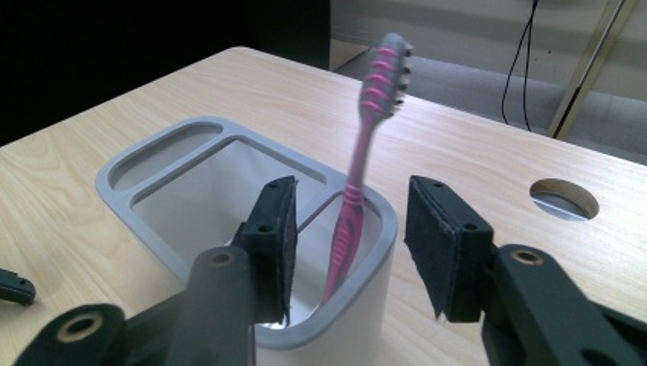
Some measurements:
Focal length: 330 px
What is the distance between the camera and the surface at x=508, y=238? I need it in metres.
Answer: 0.255 metres
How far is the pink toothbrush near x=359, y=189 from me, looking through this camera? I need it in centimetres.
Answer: 13.8 centimetres
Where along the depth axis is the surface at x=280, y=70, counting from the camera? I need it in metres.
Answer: 0.513 metres
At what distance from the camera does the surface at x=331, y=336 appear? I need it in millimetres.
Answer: 109 millimetres
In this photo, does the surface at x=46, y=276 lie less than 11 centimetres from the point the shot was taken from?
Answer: no
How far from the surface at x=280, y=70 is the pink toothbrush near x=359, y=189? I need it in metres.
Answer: 0.422 metres
